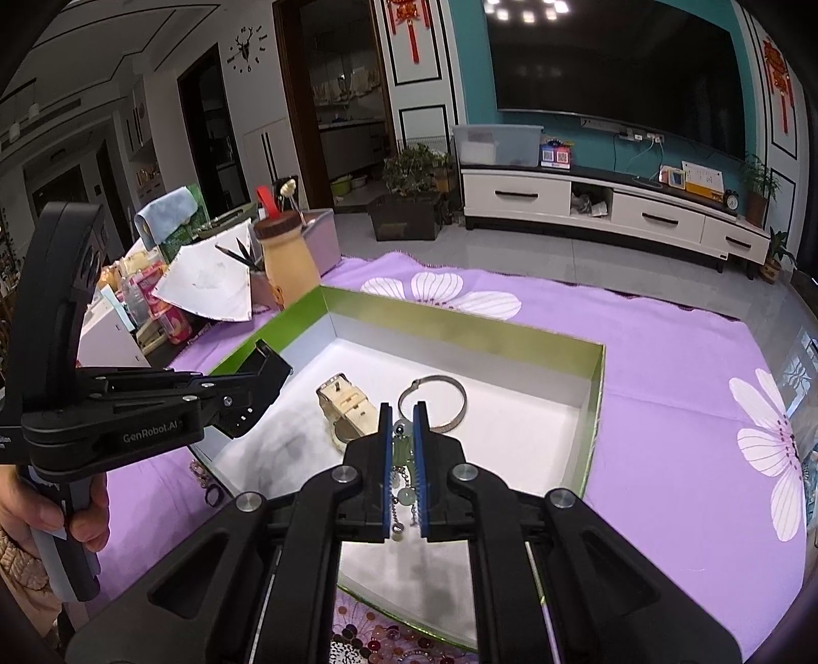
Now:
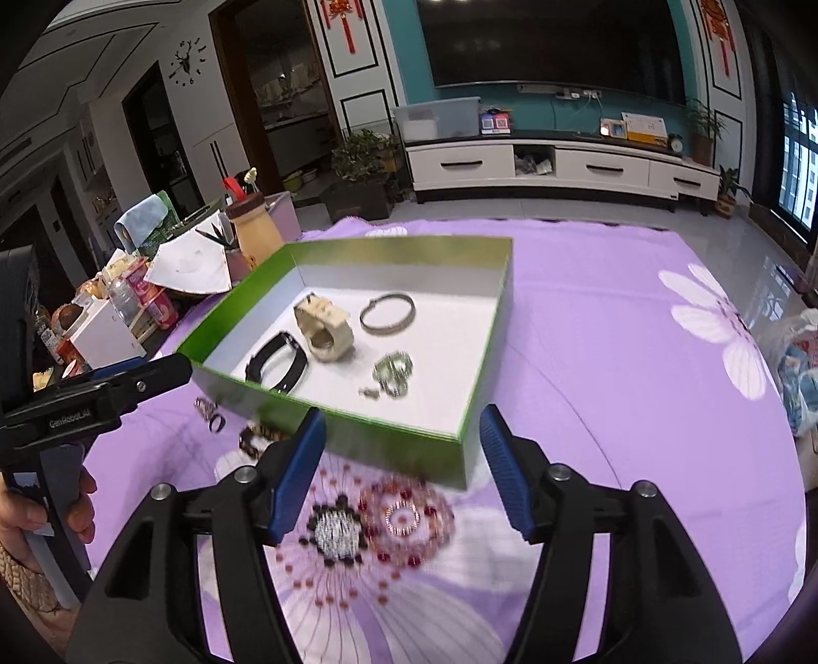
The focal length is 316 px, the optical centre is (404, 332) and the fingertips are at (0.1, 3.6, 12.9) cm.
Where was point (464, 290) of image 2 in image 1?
[531, 390]
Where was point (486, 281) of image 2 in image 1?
[561, 386]
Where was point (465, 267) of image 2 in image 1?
[540, 366]
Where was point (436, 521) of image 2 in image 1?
out of view
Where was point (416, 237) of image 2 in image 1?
[480, 314]
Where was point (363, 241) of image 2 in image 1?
[413, 306]
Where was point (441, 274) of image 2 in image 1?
[506, 365]
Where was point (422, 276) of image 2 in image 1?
[481, 361]
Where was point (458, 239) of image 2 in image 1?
[534, 332]
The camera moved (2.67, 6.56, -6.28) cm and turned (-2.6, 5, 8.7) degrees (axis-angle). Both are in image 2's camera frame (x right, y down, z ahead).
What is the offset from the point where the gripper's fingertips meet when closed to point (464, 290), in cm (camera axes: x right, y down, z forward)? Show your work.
Match in image 1: (531, 390)
Lens distortion: small
With the camera's turn undone = (531, 390) rotated by (2.6, -5, -8.7) degrees = (505, 357)
Shift in y = 357 - 290 = 67 px
Pixels from centre = 357 - 332 = 25 px
Depth = (focal length * move down - pixels from centre * move ahead) / shift = (316 * 6.56 - 25 * (-6.28)) / 67 = (2072.96 - (-157)) / 67 = 2229.96 / 67 = 33.3 cm
Right of the camera ≈ 6.5 cm
Down from the camera ≈ -4.5 cm
Offset = (right, down, depth) - fingertips = (6.5, -4.5, 33.3) - (0.1, 3.6, 12.9) = (6.4, -8.1, 20.4) cm
Is that point where the fingertips would close? no
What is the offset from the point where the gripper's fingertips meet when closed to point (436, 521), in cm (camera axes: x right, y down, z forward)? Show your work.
Match in image 1: out of view, so can't triangulate
Depth ≈ 16.8 cm
Right of the camera ≈ 2.0 cm
Down from the camera ≈ 11.7 cm
Offset = (right, down, depth) - fingertips = (2.0, 11.7, 16.8) - (0.1, 3.6, 12.9) = (1.9, 8.1, 3.9) cm
Is that point where the fingertips would close? no
